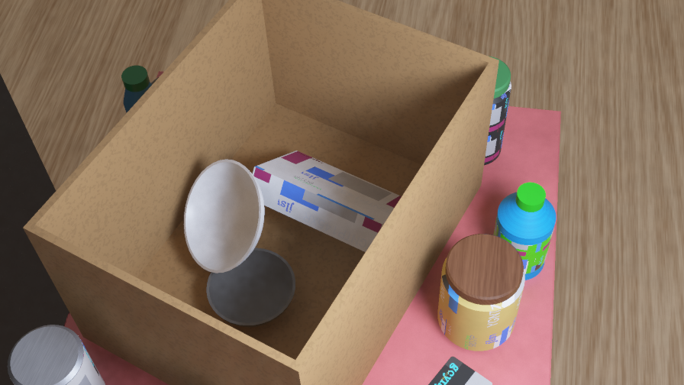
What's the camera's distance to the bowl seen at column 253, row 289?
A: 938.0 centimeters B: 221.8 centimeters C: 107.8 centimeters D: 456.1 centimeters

C

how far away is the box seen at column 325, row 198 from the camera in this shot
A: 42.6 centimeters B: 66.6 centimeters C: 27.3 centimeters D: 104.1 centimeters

D

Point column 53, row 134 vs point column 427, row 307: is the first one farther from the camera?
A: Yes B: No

A

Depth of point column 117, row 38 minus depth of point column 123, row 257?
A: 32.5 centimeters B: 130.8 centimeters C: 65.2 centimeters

B

